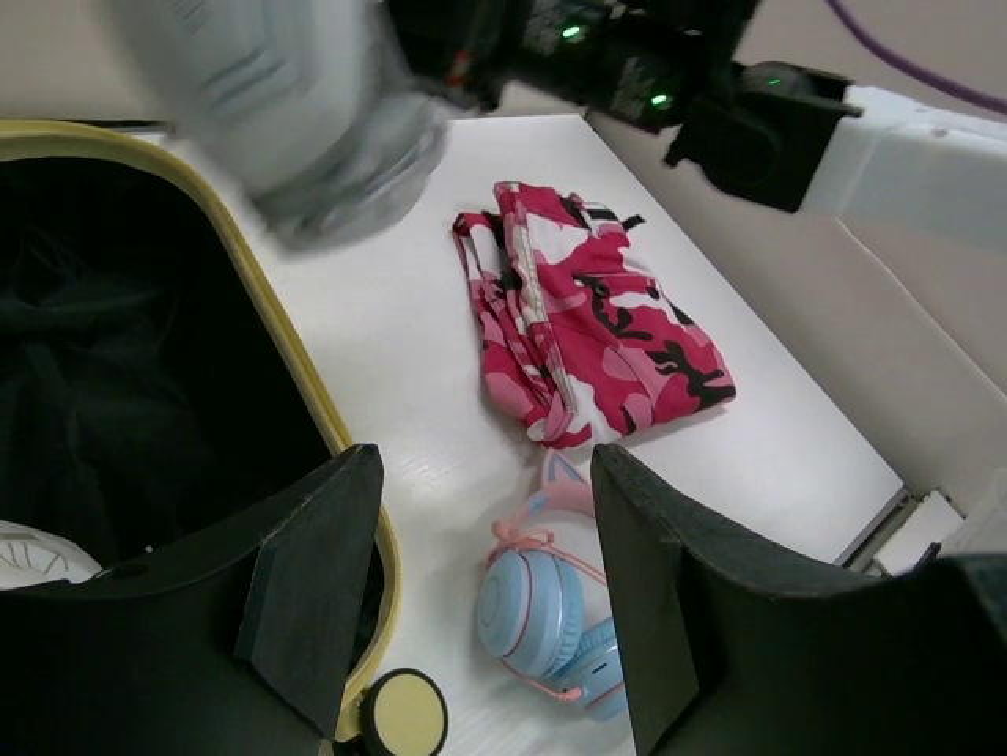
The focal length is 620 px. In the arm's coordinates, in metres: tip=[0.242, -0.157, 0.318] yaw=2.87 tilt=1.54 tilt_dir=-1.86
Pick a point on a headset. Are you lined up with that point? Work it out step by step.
Headset: pixel (529, 610)
Going straight down, the gripper lands at: (308, 698)
Offset right in the picture ≈ 0.121 m
Offset up in the picture ≈ 0.048 m
Picture right, in the arm's axes = (cos(yaw), sin(yaw)) = (cos(2.87), sin(2.87)) = (-0.963, 0.268)
Picture up, in the arm's axes = (-sin(yaw), cos(yaw)) = (-0.268, -0.963)
Move = offset right * picture right + offset up * picture up = 0.121 * (-0.963, 0.268) + 0.048 * (-0.268, -0.963) = (-0.129, -0.014) m
Goal = tip + move = (0.242, -0.157) + (-0.129, -0.014) = (0.113, -0.171) m
Length of the move = sqrt((-0.129)^2 + (-0.014)^2) = 0.130 m
Lined up (within 0.02 m)? 0.130 >= 0.02, so no
